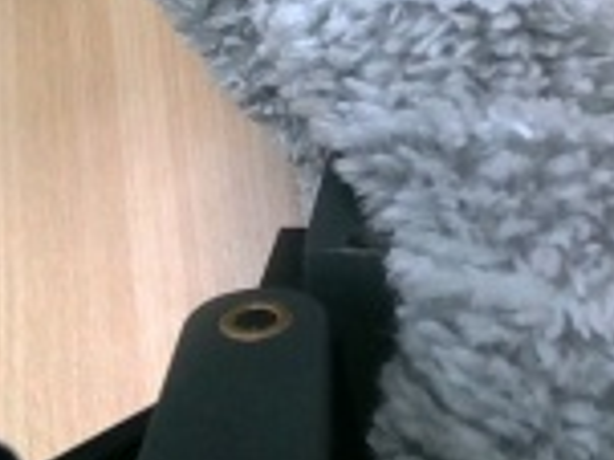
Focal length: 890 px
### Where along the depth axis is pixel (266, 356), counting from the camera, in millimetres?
Roughly 72mm from the viewpoint.

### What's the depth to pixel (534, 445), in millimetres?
Approximately 70mm.

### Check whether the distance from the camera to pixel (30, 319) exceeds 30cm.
no

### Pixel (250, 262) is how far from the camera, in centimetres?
Roughly 17.1cm.

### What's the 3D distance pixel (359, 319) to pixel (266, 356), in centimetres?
1.2cm or so.

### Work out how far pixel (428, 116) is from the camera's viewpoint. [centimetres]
It's roughly 7.2cm from the lens.

